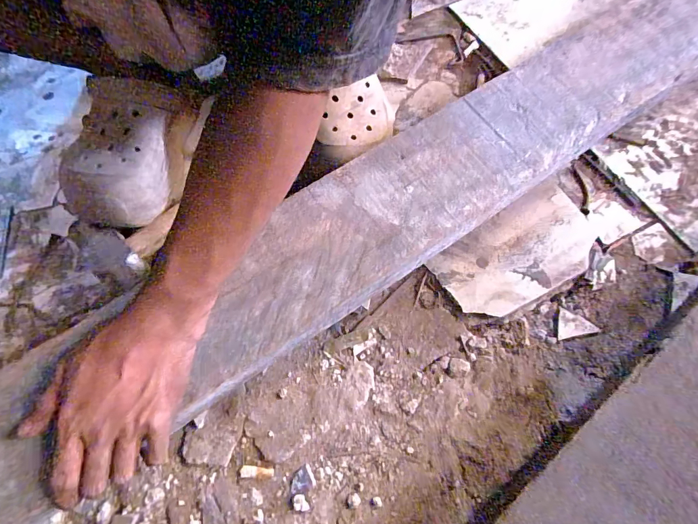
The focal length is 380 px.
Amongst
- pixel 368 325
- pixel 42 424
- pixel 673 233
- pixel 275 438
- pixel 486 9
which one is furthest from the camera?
pixel 486 9

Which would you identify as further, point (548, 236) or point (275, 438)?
point (548, 236)

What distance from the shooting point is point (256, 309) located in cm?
33.2

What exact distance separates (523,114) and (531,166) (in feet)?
0.223

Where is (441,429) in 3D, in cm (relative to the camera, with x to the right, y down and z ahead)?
(9.4, 17.1, 38.5)

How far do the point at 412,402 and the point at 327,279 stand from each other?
0.534 feet

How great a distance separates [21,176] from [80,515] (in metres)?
0.406

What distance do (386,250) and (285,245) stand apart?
0.095 m

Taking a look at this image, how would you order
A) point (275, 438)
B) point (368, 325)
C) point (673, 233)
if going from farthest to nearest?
1. point (673, 233)
2. point (368, 325)
3. point (275, 438)

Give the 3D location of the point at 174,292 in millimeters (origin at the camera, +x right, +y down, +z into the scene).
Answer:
(-128, 22, 276)

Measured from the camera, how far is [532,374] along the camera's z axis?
402mm

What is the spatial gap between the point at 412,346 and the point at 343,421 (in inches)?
4.17

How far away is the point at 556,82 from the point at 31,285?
0.649 metres

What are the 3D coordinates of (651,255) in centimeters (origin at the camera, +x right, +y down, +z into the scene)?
(37.3, -0.8, 46.5)

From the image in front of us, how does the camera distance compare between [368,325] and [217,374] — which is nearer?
[217,374]

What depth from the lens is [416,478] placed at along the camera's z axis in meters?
0.369

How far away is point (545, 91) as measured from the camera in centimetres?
44.0

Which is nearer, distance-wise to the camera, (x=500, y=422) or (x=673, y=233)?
(x=500, y=422)

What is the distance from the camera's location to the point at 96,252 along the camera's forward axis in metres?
0.394

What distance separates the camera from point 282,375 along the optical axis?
1.294 ft

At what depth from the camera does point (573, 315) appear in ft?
1.378

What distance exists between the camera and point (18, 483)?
28.1 cm

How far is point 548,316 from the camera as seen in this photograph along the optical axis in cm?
42.5
